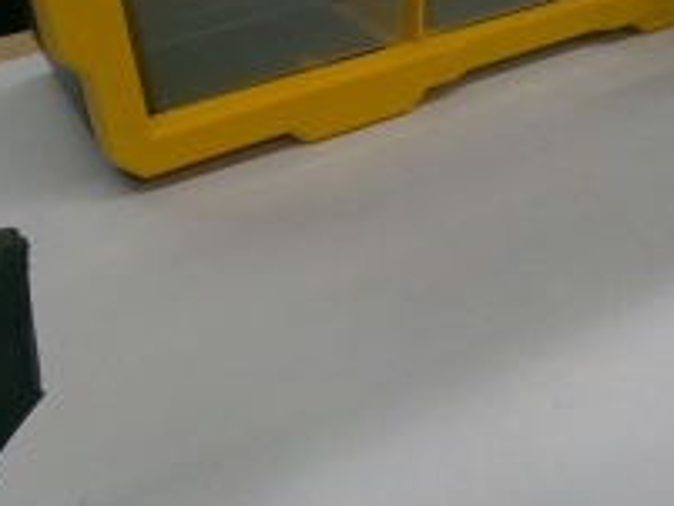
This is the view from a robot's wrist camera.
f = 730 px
Point 98,196 sits 27.5 centimetres from the camera.
The scene depth at point 85,65 is 23.5 centimetres.
From the camera's viewpoint, the farther of point 347,276 and point 253,410 is point 347,276.
From the camera's viewpoint, the closer of point 551,487 and point 92,330 is point 551,487.
Taking depth into account, point 347,276 and point 551,487 are 9.0 centimetres apart.
A string stretched from point 98,196 to point 92,330 would measure 7.6 centimetres.
